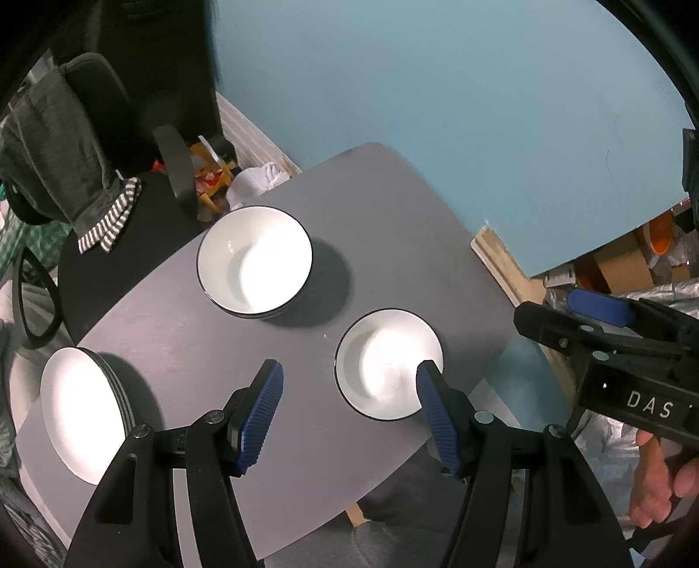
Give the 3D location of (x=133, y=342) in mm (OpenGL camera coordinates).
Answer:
(-261, -57, -242)

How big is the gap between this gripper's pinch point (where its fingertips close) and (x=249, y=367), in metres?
0.177

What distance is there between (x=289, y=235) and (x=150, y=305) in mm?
191

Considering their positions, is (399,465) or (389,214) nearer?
(399,465)

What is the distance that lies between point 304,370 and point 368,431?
9.8 centimetres

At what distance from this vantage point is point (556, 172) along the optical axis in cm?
19.6

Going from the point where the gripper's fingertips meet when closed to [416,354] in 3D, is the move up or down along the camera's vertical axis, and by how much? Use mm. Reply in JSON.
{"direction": "down", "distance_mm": 27}

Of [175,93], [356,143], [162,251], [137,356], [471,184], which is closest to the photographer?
[137,356]

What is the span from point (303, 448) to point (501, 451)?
0.247 meters

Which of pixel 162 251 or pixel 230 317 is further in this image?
pixel 162 251

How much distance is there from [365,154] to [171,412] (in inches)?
16.91

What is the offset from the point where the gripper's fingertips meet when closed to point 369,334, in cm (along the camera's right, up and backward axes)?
(1.9, -0.6, -14.6)

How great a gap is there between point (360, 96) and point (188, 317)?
0.387 metres

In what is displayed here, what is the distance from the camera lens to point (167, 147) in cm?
36.3

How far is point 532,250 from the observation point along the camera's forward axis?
0.284 m

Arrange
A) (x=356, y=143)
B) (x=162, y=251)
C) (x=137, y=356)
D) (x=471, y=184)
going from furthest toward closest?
(x=162, y=251) → (x=356, y=143) → (x=471, y=184) → (x=137, y=356)

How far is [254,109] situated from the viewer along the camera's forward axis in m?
0.581

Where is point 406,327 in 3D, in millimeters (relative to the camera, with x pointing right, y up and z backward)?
(55, -33, -266)

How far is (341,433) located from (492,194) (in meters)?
0.330

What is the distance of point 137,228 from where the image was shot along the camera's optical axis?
0.474 m

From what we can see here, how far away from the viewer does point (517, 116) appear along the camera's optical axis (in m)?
0.190

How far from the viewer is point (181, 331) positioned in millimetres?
261

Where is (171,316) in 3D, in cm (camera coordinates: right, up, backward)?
(-20.8, -2.5, -26.2)

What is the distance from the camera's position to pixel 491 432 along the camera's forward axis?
0.068 m

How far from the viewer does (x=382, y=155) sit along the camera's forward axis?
369mm

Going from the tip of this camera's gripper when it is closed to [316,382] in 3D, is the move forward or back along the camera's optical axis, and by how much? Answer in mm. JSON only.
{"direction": "forward", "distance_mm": 143}

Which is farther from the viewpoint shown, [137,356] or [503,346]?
[503,346]
